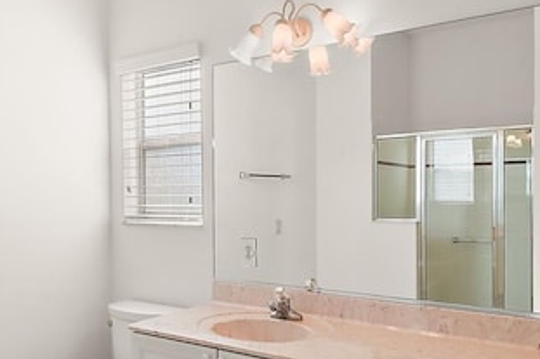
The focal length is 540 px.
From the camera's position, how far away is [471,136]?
6.05 ft

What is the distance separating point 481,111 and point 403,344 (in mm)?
827

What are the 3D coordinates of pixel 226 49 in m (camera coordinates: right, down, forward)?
(-0.20, -0.59, 2.48)

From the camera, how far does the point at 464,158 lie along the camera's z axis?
73.3 inches

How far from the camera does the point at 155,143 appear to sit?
280 cm

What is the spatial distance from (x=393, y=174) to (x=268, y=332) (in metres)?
0.79

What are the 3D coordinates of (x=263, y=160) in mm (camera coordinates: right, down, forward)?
(-30, -82, 2378)

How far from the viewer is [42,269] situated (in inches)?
103

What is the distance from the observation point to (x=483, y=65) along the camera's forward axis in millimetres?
1830

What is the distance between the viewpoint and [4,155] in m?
2.47

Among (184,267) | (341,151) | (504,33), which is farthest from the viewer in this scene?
(184,267)

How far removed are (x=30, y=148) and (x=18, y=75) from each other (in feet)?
1.13

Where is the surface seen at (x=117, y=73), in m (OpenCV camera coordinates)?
(-0.82, -0.57, 2.91)

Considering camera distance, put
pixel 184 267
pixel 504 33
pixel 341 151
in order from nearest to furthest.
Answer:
pixel 504 33, pixel 341 151, pixel 184 267

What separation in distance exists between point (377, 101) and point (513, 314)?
90cm

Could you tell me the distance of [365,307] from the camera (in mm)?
2038

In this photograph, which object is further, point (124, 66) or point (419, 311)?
point (124, 66)

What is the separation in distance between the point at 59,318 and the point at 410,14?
7.05ft

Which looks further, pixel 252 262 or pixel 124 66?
pixel 124 66

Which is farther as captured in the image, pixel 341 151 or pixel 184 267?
pixel 184 267

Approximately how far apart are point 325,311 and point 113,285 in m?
1.32

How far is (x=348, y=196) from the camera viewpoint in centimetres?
211

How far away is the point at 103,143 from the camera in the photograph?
2922 millimetres
